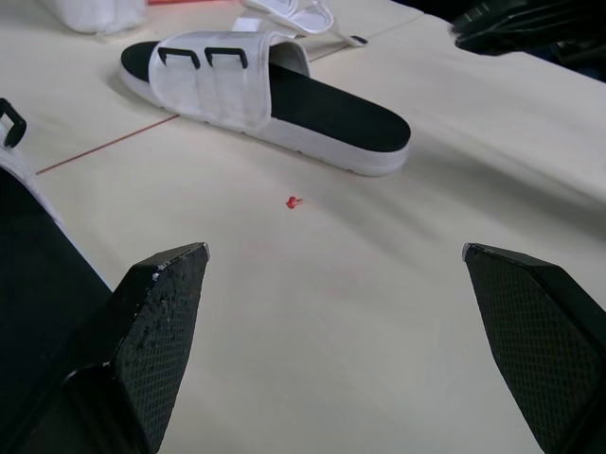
Operator: Give the depth of the spot at pixel (561, 440) relative to the camera.
Options: 1.6 centimeters | 6.4 centimeters | 0.8 centimeters | 3.2 centimeters
Robot: 6.4 centimeters
Operator: For this image, determine the depth of the spot at pixel (329, 191).
Options: 56.3 centimeters | 27.0 centimeters | 13.0 centimeters
Robot: 27.0 centimeters
Operator: Let me know the depth of the spot at pixel (466, 133).
Options: 15.0 centimeters | 36.8 centimeters | 23.5 centimeters
Robot: 36.8 centimeters
Operator: Depth reading at the spot at pixel (452, 136)?
Options: 168.9 centimeters | 77.8 centimeters | 35.8 centimeters
Robot: 35.8 centimeters
Operator: How far does the camera sit from the spot at pixel (344, 255)?
Options: 22.8 centimeters | 6.6 centimeters | 10.0 centimeters | 15.1 centimeters
Robot: 22.8 centimeters
Operator: the depth at the spot at pixel (401, 240)?
Options: 41.4 centimeters | 24.8 centimeters
Robot: 24.8 centimeters
Operator: Range to the spot at pixel (216, 152)?
Options: 74.4 centimeters | 45.4 centimeters | 27.7 centimeters
Robot: 27.7 centimeters
Operator: What is the Euclidean distance between the spot at pixel (344, 255) and the spot at pixel (452, 136)?
Options: 20.5 centimeters | 10.7 centimeters
Robot: 20.5 centimeters
